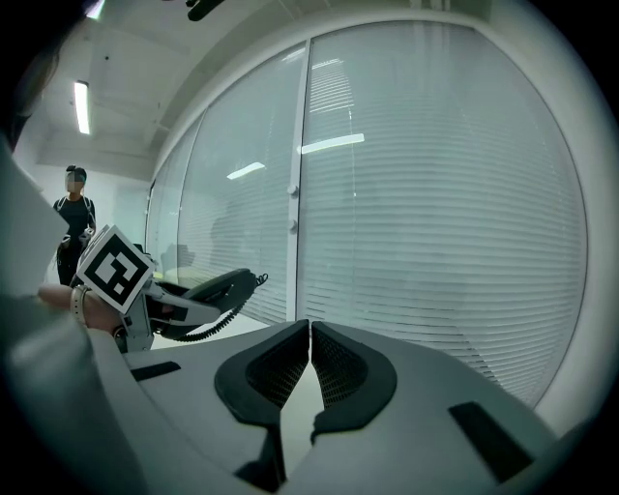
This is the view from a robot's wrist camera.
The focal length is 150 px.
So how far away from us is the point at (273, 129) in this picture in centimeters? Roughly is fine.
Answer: 47
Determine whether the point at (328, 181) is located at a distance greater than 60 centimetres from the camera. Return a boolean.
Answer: false
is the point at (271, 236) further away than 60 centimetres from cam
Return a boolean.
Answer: false
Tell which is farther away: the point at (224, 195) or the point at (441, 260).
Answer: point at (224, 195)
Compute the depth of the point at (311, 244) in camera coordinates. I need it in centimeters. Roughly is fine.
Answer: 40
